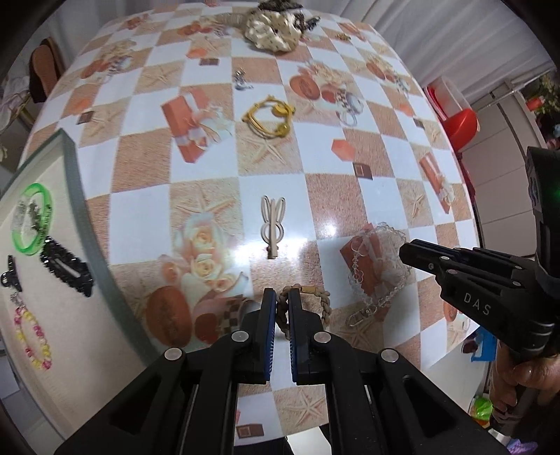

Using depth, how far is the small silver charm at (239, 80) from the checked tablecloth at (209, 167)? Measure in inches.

roughly 5.3 in

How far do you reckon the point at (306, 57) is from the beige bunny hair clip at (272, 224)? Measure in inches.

roughly 11.2 in

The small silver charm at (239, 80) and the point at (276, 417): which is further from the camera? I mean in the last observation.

the small silver charm at (239, 80)

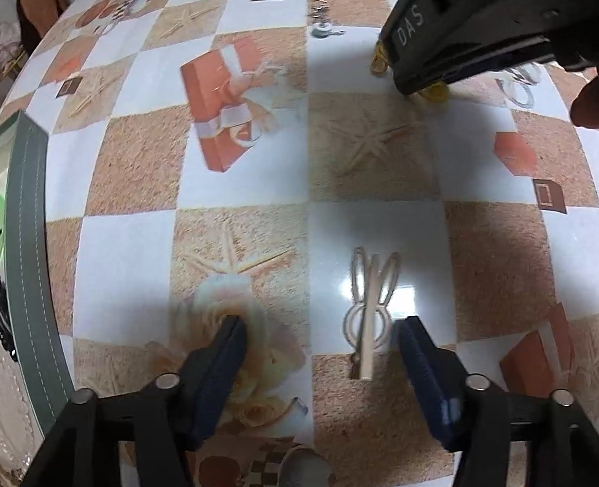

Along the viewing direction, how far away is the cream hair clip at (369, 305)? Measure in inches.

roughly 5.0 in

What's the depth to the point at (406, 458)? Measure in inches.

roughly 4.2 in

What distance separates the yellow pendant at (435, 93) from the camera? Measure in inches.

roughly 6.0 in

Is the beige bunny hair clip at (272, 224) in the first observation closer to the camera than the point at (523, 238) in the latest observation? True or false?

false

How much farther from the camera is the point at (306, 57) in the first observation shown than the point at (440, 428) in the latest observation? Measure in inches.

7.5 in

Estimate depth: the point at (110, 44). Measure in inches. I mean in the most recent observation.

roughly 7.4 in

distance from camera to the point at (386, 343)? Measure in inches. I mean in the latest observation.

roughly 4.8 in

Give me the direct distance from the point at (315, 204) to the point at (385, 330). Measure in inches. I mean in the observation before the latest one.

roughly 6.2 in

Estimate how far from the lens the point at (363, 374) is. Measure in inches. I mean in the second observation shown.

roughly 4.7 in

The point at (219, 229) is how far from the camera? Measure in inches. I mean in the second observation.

roughly 5.5 in

